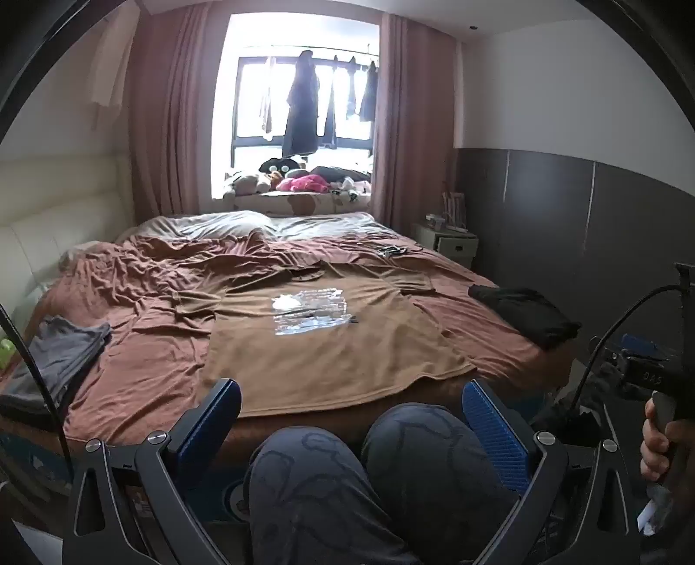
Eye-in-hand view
The distance between the lens and the spot at pixel 369,299 is 75.0 cm.
The distance between the lens and the spot at pixel 533,345 is 54.2 cm.
The distance between the lens and the spot at pixel 166,257 is 96.8 cm.
The distance between the lens and the spot at pixel 201,178 is 138.4 cm.
The distance between the lens and the spot at pixel 254,315 is 64.5 cm.
